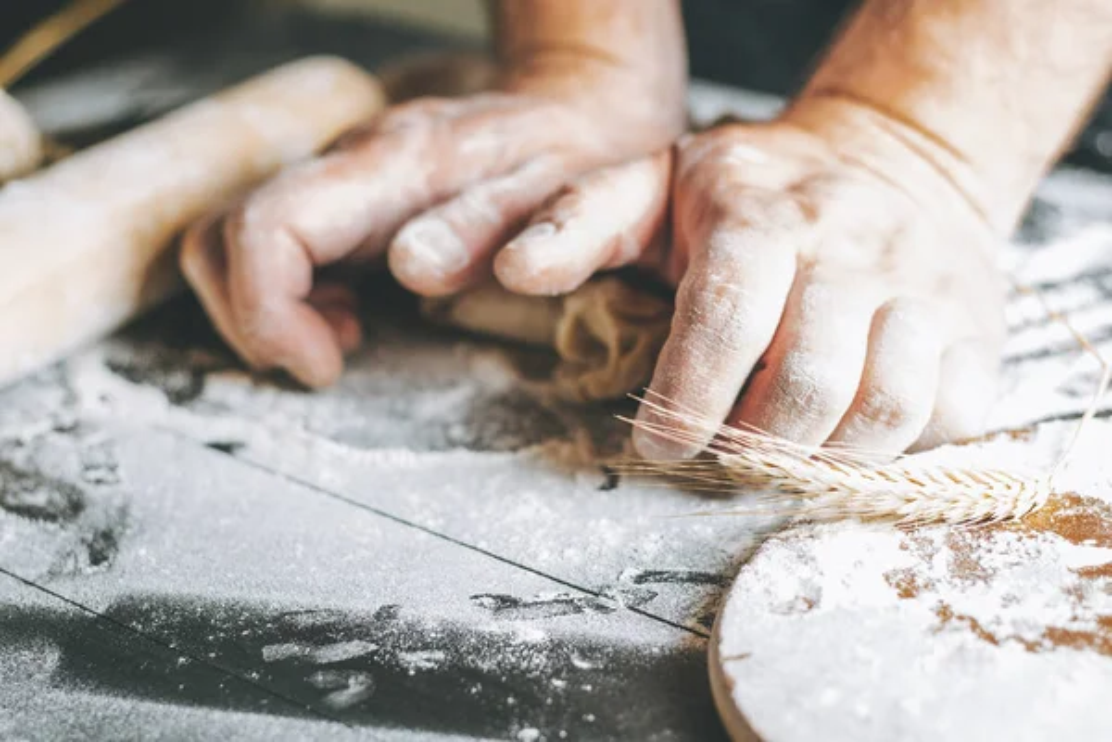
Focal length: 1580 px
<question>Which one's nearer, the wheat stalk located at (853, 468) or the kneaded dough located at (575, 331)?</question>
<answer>the wheat stalk</answer>
